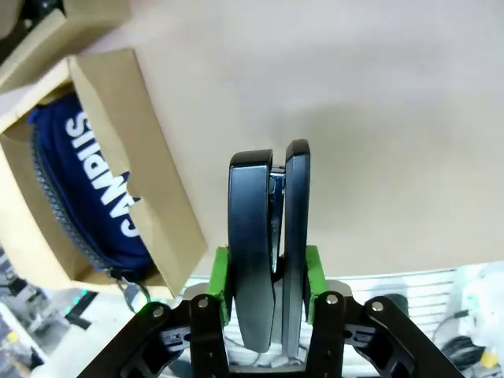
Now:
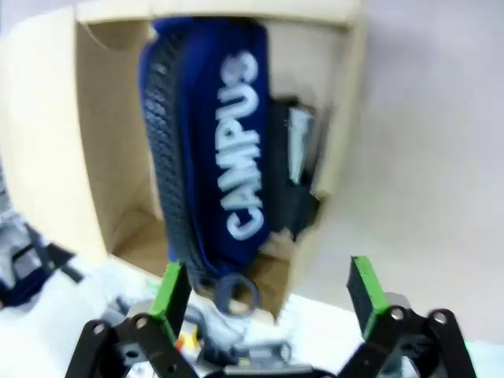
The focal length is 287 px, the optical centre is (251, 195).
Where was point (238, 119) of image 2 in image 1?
[96, 153]
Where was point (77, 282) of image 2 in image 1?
[86, 328]
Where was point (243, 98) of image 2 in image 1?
[94, 139]
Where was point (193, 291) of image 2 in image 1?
[116, 285]
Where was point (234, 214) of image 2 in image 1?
[126, 220]
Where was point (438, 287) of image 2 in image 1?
[332, 221]
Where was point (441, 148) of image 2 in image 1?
[232, 97]
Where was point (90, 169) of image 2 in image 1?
[37, 222]
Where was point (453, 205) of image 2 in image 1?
[279, 136]
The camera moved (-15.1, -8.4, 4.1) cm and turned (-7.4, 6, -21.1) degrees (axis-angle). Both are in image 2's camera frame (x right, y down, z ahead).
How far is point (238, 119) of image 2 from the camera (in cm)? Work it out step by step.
Same point in image 1: (96, 153)
Lens distortion: too large to triangulate
Estimated depth ~ 20.5 cm
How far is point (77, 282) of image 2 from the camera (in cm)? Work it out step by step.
Same point in image 1: (86, 328)
Lens distortion: too large to triangulate
Estimated depth ~ 40.8 cm
